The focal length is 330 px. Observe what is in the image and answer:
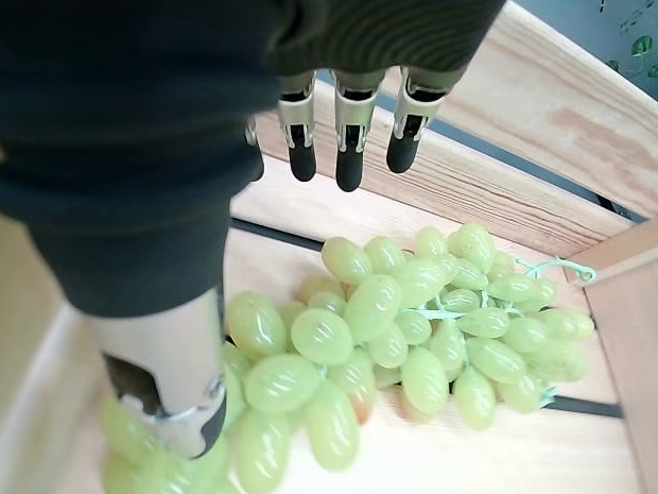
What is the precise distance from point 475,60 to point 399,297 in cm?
14.2

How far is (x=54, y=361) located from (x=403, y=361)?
0.16 metres

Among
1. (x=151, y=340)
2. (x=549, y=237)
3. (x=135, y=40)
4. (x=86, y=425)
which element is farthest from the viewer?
(x=549, y=237)

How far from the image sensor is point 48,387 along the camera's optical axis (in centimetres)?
11.9

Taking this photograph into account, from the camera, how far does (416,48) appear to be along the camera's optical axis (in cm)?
6.9

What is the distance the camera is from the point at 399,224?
0.29 metres

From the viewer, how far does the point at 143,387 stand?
2.54 inches

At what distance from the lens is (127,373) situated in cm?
6.3

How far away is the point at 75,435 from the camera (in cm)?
12.3

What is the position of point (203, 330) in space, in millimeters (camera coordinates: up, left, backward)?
(-17, 25, -64)

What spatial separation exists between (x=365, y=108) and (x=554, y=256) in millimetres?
310

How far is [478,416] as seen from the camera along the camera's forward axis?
0.640 feet

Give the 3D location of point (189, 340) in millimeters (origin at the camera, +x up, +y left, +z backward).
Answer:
(-18, 27, -63)

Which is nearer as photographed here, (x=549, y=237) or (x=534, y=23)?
(x=534, y=23)

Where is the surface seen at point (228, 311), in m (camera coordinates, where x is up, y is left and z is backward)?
(-0.031, 0.049, -0.159)

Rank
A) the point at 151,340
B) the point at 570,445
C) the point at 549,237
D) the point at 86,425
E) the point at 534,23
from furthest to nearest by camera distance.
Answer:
the point at 549,237, the point at 570,445, the point at 534,23, the point at 86,425, the point at 151,340

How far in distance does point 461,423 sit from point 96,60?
0.808 ft

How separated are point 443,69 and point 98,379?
0.16m

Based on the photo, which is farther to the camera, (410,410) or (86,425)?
(410,410)

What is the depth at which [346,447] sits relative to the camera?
0.467 ft

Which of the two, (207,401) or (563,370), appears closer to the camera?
(207,401)

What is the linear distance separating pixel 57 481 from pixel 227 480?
6.2 centimetres

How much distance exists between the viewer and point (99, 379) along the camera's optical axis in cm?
13.4
